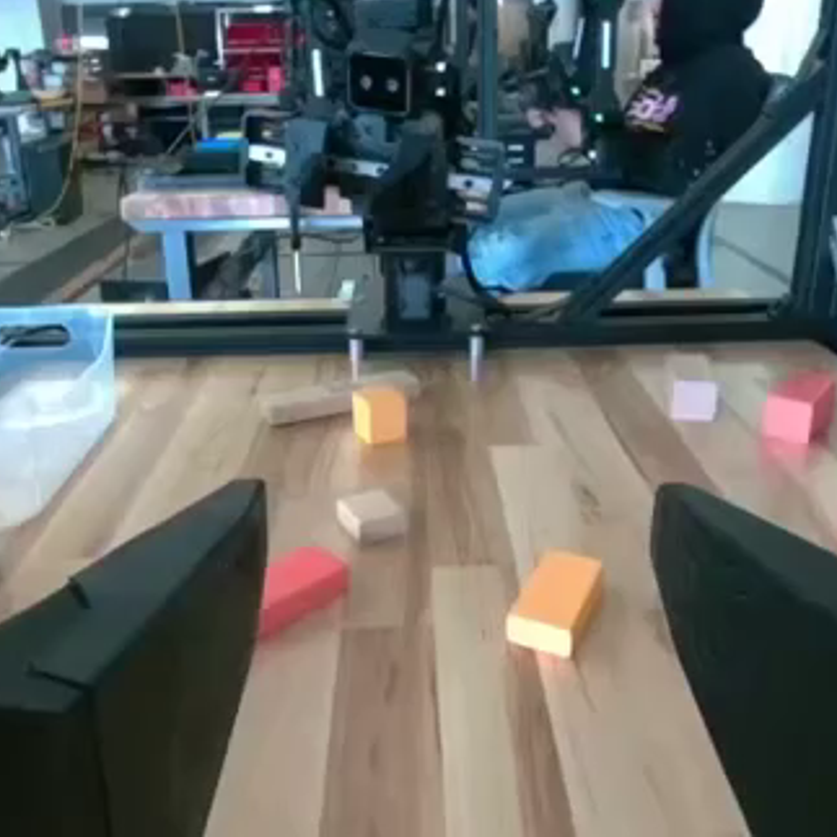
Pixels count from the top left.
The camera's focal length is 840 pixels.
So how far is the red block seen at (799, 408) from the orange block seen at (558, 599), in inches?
approx 10.4 in
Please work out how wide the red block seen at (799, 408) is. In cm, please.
The red block seen at (799, 408): about 4.5 cm.
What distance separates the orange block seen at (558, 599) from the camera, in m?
0.380 m or so.
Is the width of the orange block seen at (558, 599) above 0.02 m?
yep
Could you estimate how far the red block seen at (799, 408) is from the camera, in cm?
The depth is 54.5 cm.
